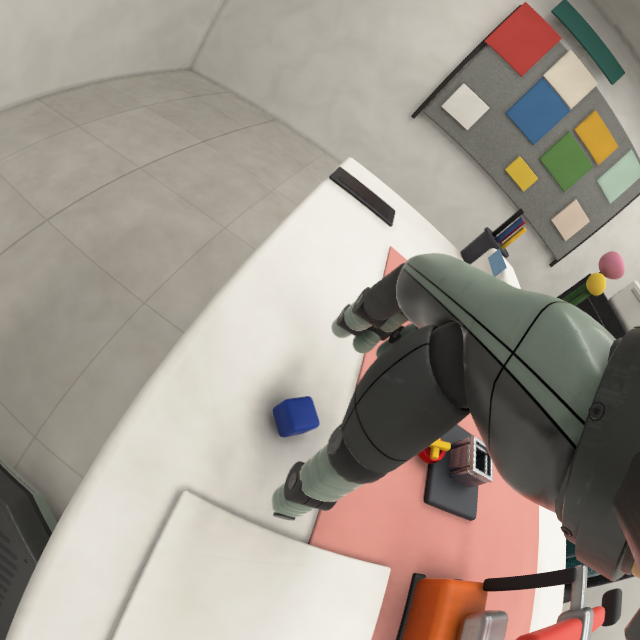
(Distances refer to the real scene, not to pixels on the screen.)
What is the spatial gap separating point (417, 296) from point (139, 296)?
3.661 feet

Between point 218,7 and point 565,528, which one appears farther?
point 218,7

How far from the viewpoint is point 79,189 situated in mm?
1024

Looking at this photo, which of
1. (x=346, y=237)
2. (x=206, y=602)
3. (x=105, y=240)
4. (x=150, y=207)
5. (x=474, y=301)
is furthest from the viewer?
(x=150, y=207)

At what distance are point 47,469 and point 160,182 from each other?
135.5 centimetres

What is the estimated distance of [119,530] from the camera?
0.130 metres

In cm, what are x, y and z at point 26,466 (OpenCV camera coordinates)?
(-80.3, 40.1, 50.8)

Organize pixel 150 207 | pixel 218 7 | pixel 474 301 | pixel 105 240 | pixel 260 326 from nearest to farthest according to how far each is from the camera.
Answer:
pixel 474 301, pixel 260 326, pixel 105 240, pixel 150 207, pixel 218 7

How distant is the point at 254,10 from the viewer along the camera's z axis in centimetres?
180.9

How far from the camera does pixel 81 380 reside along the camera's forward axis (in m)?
0.735

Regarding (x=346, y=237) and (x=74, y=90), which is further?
(x=74, y=90)

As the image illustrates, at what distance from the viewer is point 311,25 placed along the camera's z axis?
6.088 feet

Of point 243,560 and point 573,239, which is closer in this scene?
point 243,560

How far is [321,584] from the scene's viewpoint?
0.165 meters

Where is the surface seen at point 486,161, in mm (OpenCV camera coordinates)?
(1456, -1386, 2203)

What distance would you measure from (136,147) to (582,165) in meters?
3.440

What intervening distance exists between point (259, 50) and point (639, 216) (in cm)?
416.6

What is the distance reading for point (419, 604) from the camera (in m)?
0.179

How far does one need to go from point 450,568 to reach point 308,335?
0.961 ft

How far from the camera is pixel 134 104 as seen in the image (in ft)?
5.072

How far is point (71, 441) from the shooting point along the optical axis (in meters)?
0.632

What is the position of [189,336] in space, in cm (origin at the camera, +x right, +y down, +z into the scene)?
(-10.3, 1.3, 23.1)

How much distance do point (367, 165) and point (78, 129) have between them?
2405 mm
